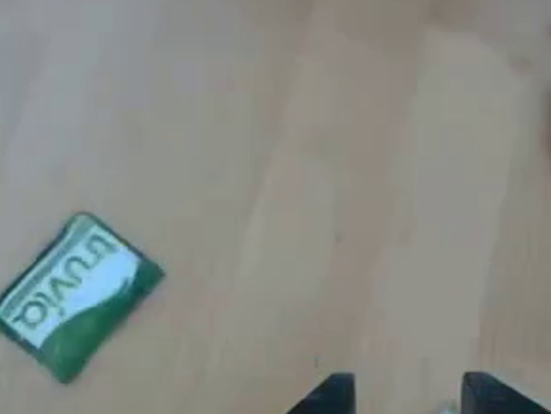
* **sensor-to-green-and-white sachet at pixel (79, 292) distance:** 216 millimeters
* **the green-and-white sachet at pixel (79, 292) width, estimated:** 49 millimeters
